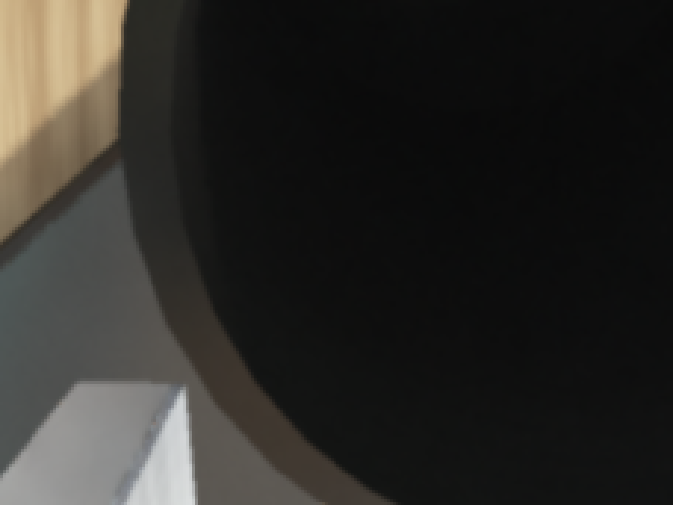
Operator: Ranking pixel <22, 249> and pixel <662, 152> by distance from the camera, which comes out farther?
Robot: The more distant is pixel <22, 249>.
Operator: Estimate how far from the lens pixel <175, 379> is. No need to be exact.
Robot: The depth is 8 inches.
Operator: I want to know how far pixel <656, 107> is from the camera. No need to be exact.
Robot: It's 6 inches away.
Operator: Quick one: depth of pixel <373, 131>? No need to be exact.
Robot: It's 6 inches away.
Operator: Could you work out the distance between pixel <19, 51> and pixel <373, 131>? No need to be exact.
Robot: 2 inches
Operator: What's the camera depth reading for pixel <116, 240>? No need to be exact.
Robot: The depth is 7 inches.
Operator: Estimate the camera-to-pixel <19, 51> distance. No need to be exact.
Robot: Looks like 7 inches.
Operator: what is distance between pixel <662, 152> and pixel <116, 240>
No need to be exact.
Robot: Around 3 inches.
